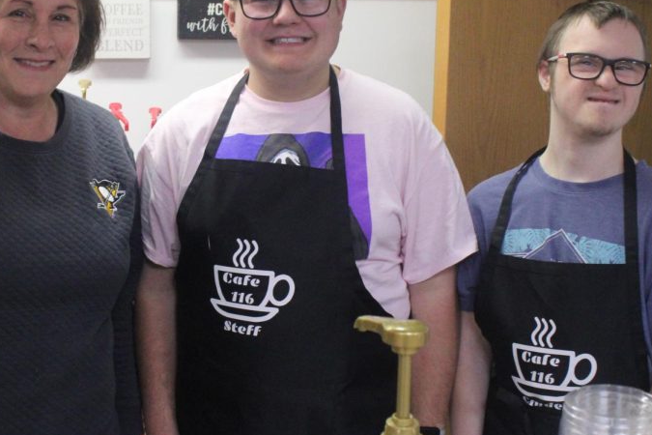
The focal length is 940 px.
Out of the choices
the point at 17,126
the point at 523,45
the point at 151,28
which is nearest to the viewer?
the point at 17,126

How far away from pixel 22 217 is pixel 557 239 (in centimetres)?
82

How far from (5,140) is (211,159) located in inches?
13.6

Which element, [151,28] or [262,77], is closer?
[262,77]

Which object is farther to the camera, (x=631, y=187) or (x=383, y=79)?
(x=383, y=79)

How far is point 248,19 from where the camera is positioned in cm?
146

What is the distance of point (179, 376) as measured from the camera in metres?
1.62

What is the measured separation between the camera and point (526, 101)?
206 centimetres

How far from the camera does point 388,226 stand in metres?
1.51

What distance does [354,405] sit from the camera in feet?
4.98

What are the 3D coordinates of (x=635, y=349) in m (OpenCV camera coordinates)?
(0.47, 0.20, 1.51)

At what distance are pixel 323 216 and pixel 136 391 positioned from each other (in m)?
0.42

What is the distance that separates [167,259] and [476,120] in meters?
0.80

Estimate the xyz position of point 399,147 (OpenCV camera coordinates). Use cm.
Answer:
(12, -11, 153)

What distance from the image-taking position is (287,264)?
1.48 meters

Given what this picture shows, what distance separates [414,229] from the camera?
154 centimetres

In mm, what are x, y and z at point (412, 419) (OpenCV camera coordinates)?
(67, 158, 758)

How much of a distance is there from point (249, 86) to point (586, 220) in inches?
22.9

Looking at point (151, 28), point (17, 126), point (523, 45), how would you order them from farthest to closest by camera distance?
point (151, 28)
point (523, 45)
point (17, 126)

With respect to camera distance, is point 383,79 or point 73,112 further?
point 383,79

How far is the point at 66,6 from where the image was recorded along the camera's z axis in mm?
1335

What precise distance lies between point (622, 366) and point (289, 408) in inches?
20.4

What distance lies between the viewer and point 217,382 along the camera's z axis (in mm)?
1534
